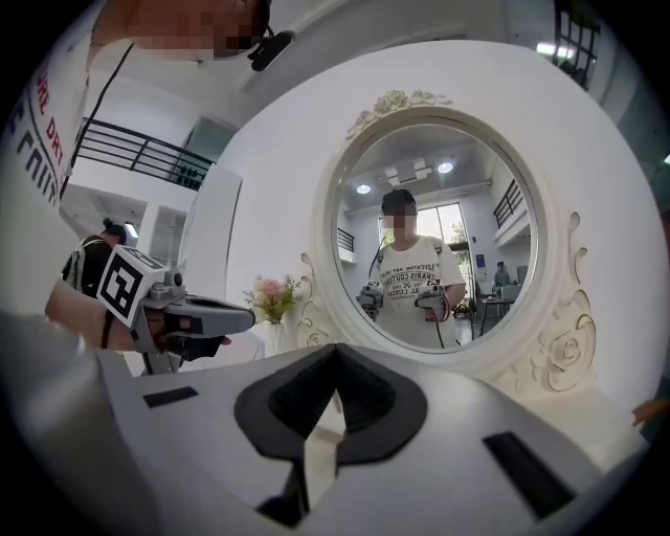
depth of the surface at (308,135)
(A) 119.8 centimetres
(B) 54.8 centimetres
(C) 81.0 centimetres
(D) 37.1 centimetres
(B) 54.8 centimetres
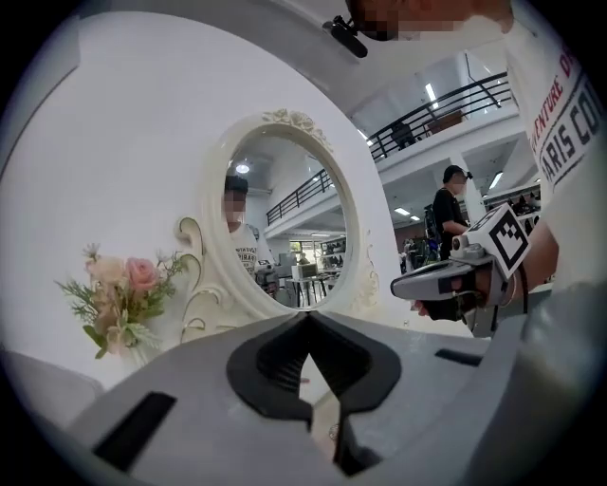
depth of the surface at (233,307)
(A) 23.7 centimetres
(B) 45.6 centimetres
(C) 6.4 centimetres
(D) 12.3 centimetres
(A) 23.7 centimetres
